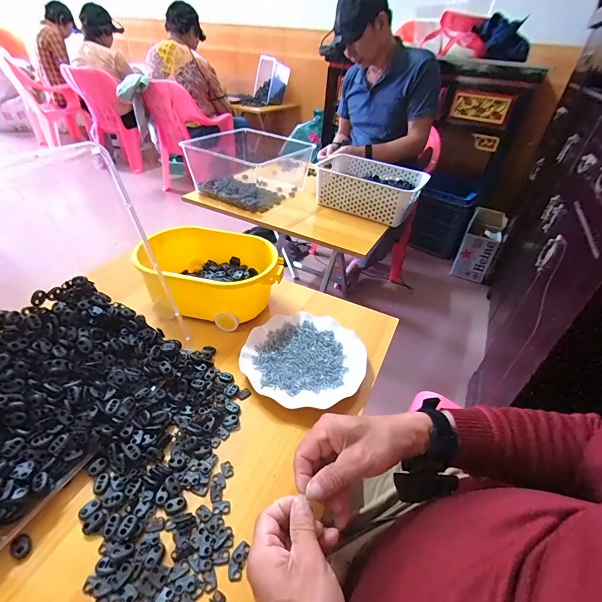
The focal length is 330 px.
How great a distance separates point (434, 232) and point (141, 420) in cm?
173.2

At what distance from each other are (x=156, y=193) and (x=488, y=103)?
2035mm

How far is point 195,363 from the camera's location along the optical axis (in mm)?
483

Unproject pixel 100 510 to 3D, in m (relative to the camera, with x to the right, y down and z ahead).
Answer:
(-0.206, 0.215, 0.339)

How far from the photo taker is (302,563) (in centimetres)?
25.9

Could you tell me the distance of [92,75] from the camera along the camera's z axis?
2.162 m

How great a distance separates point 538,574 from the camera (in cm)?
22.8

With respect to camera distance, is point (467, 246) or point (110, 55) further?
point (110, 55)

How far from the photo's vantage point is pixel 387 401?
1.111 metres

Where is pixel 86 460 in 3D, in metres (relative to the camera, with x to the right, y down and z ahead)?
(-0.238, 0.177, 0.365)

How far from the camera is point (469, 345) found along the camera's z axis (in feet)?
4.650

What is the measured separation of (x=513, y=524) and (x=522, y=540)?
17 millimetres

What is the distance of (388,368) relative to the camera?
47.88 inches

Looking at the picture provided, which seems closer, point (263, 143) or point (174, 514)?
point (174, 514)

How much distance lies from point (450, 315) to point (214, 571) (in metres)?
1.477

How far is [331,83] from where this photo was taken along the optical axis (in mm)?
1570

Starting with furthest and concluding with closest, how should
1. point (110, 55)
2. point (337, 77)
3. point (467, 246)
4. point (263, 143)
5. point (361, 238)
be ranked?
point (110, 55), point (467, 246), point (337, 77), point (263, 143), point (361, 238)

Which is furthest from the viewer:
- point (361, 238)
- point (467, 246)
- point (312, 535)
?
point (467, 246)

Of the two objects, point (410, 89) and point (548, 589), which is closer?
point (548, 589)

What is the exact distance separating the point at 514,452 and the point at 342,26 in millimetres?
1338

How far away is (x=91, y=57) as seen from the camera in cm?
207.3

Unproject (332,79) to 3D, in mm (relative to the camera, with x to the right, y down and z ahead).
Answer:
(145, -1026, 1530)

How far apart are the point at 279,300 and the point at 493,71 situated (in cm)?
148.7
